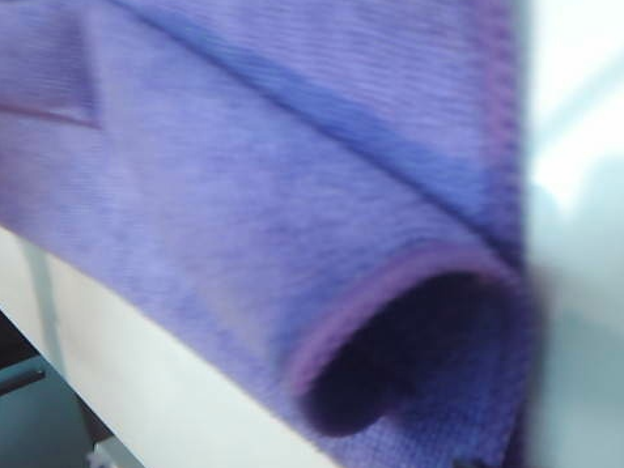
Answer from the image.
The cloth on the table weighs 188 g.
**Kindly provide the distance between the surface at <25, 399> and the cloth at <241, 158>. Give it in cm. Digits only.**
360.3

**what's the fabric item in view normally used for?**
It looks like a cleaning cloth, normally used for wiping and drying surfaces.

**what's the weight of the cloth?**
The cloth weighs 188 g.

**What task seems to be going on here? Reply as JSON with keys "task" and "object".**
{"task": "folding or handling a cloth", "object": "cloth"}

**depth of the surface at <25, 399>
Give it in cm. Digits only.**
328.1

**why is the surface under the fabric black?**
It isn't black, it's white.

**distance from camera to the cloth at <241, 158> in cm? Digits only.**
13.9

